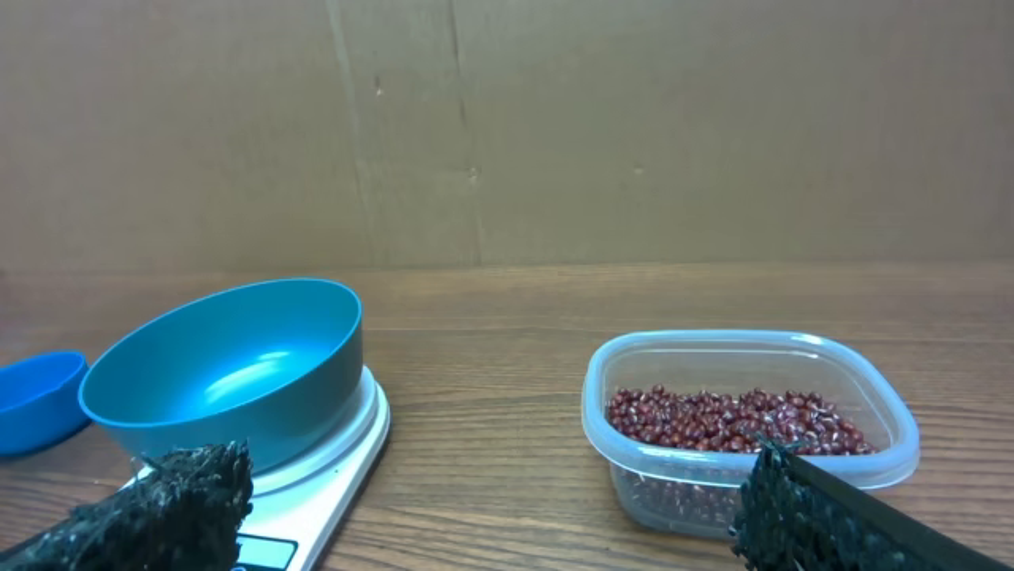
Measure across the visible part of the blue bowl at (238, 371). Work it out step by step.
Real span ~ 16.1 cm
Opposite edges: (87, 375), (360, 375)
Span in pixels = 360 - 87 = 273 px
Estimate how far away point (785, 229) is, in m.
0.570
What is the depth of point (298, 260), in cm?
71.5
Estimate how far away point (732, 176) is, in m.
0.559
